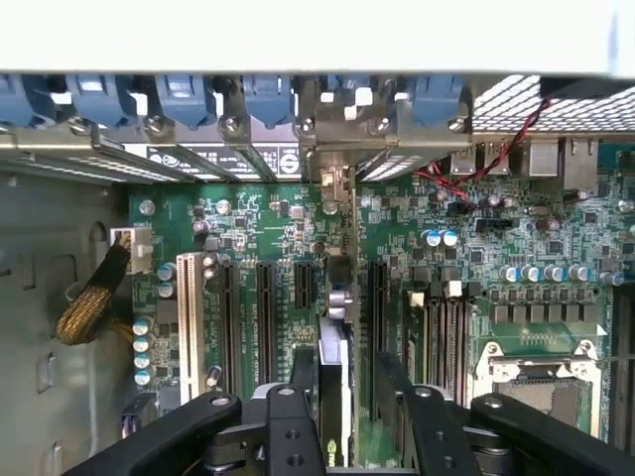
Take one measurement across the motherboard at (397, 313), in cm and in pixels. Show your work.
Real size: about 27.3 cm
Opposite edges: (135, 337), (613, 295)
Size in pixels = sqrt((613 - 135)^2 + (337 - 295)^2) = 480 px
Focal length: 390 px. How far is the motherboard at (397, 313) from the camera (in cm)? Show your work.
Distance = focal length * real size / size in pixels = 390 * 27.3 / 480 = 22.2 cm
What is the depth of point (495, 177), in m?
0.216
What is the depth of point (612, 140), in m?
0.194
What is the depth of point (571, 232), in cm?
22.1
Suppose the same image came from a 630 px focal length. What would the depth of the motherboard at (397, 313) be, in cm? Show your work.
Distance = focal length * real size / size in pixels = 630 * 27.3 / 480 = 35.8 cm
